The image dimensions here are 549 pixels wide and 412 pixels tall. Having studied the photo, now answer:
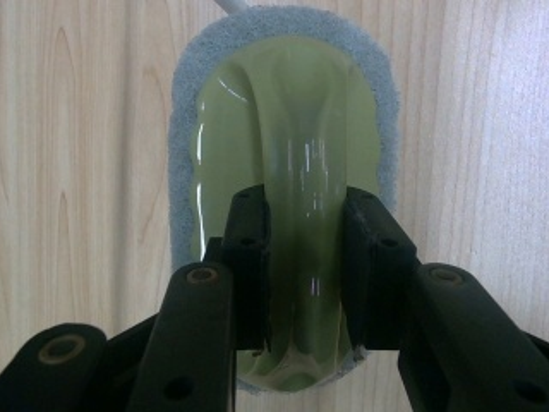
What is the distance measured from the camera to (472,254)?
6.63 inches

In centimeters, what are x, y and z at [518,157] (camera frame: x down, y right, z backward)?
(-2.1, 10.4, -16.0)

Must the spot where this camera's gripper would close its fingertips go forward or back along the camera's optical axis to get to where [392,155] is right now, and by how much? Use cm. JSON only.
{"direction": "forward", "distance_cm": 2.0}

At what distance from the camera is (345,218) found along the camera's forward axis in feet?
0.309

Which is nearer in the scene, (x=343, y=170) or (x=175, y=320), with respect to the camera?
(x=175, y=320)

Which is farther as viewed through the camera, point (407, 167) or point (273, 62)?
point (407, 167)

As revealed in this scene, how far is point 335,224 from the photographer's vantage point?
9.5 cm

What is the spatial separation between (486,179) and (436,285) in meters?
0.116

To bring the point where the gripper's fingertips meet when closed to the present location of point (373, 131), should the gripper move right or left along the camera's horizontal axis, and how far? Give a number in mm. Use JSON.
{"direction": "right", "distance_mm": 22}

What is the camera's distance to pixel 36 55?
225 millimetres

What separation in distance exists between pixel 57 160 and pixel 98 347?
0.206 m

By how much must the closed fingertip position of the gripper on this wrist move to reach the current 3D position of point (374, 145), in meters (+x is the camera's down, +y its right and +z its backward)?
(-0.026, 0.023, -0.002)

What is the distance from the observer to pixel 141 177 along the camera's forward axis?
0.695ft

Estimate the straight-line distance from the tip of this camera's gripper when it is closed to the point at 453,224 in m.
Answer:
0.092

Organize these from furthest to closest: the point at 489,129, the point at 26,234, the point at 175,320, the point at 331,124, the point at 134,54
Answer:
the point at 26,234 > the point at 134,54 > the point at 489,129 > the point at 331,124 > the point at 175,320

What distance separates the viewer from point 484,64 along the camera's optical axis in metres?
0.160

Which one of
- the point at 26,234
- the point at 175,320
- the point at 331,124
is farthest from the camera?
the point at 26,234

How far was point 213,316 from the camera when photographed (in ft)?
0.205

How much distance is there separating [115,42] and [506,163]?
210 millimetres

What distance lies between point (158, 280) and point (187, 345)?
0.170 m

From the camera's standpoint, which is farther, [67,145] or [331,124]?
[67,145]

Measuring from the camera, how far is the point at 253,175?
0.109m

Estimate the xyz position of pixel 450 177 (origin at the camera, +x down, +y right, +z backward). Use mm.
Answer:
(-13, 79, -168)

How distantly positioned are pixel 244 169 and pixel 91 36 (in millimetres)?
166

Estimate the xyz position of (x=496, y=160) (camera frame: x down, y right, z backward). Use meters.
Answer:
(-0.020, 0.096, -0.162)

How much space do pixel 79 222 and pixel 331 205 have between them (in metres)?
0.189

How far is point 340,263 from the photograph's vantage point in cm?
9.7
